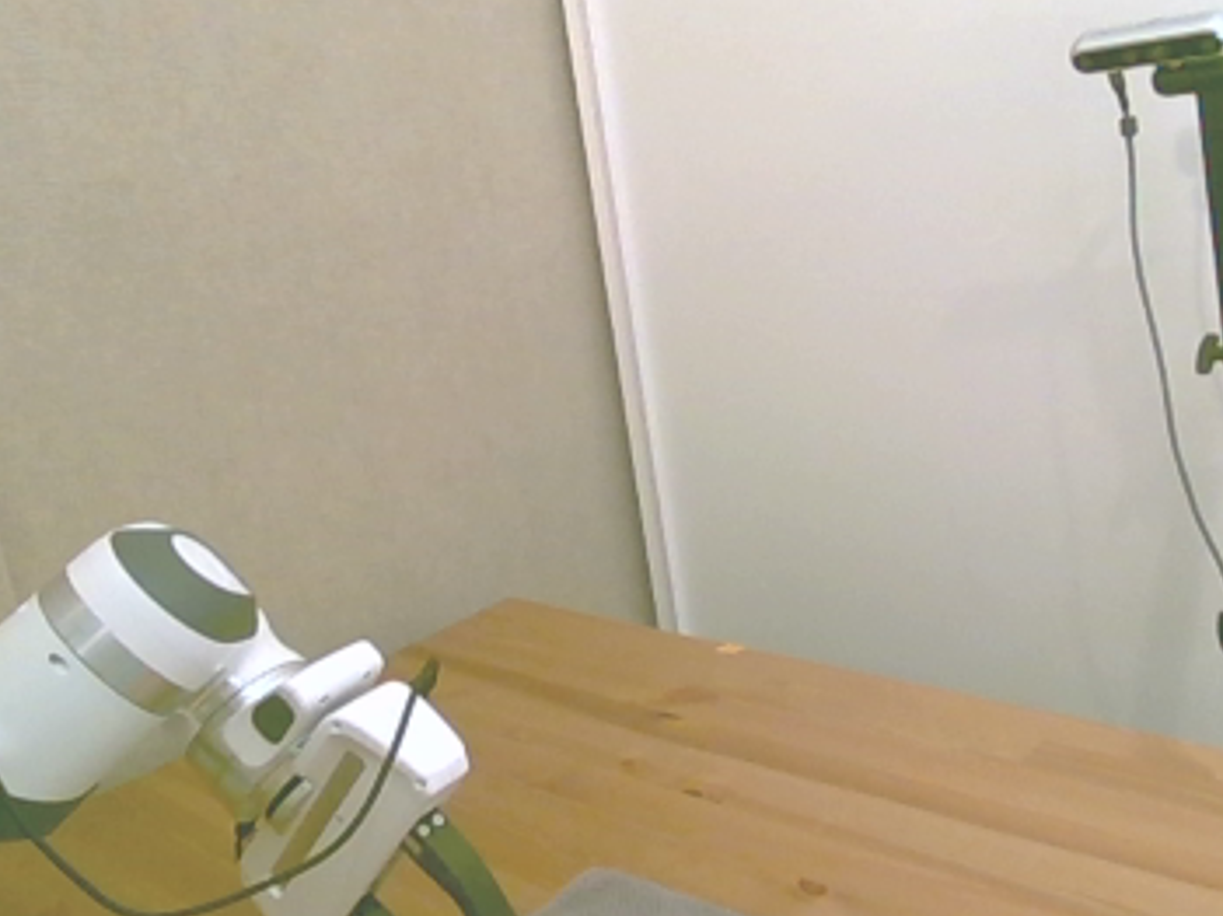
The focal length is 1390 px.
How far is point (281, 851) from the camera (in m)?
0.814
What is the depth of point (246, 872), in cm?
83.3
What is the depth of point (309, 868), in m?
0.799
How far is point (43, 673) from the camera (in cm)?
69.2
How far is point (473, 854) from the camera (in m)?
0.759
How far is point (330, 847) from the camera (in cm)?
78.3
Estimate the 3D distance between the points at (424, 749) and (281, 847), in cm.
14.6
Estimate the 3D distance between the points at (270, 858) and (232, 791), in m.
0.070
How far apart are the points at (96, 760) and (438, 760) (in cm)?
17.3
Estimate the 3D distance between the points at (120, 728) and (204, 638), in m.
0.062
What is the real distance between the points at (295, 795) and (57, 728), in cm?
13.6
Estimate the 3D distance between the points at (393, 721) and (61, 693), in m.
0.164
